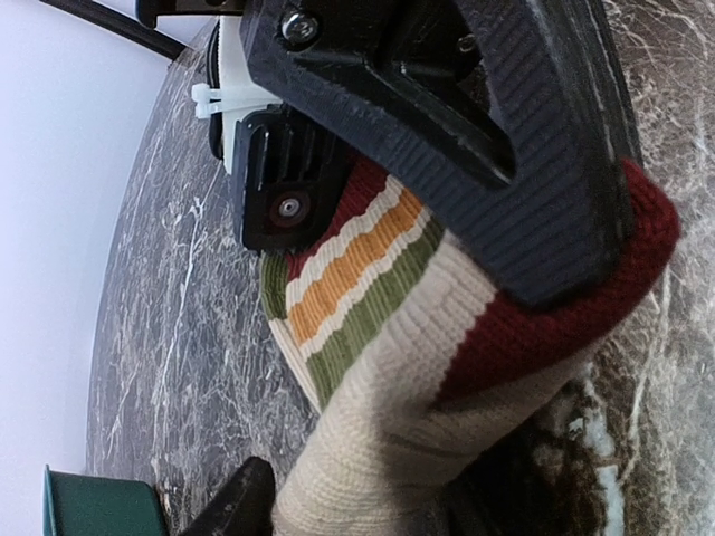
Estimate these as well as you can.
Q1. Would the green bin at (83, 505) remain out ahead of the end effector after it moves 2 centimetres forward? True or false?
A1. True.

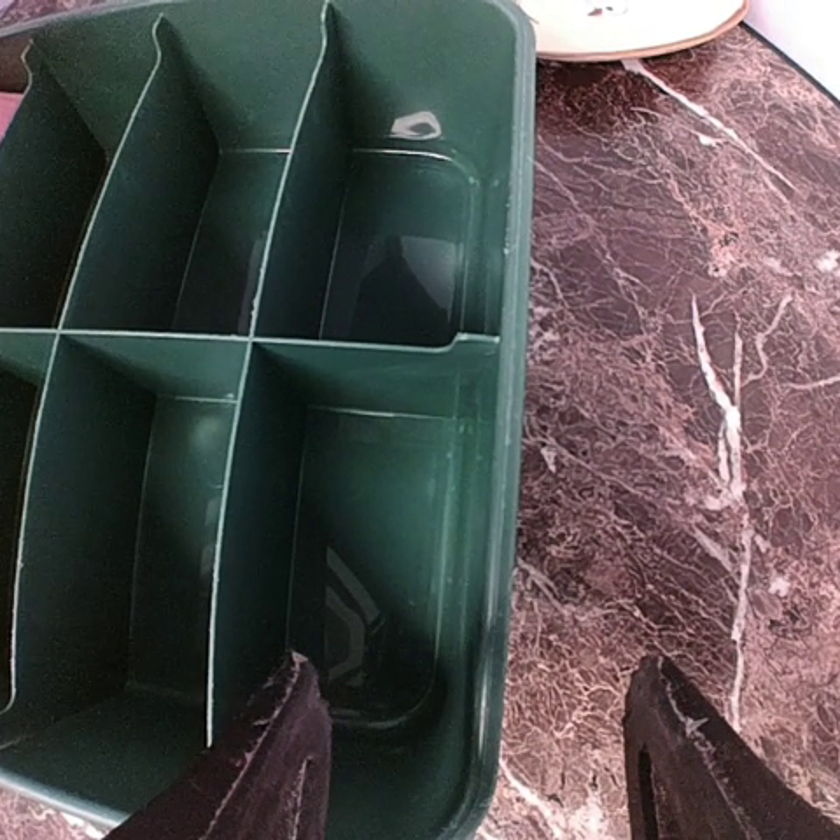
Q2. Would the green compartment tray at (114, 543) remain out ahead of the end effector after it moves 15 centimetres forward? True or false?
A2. False.

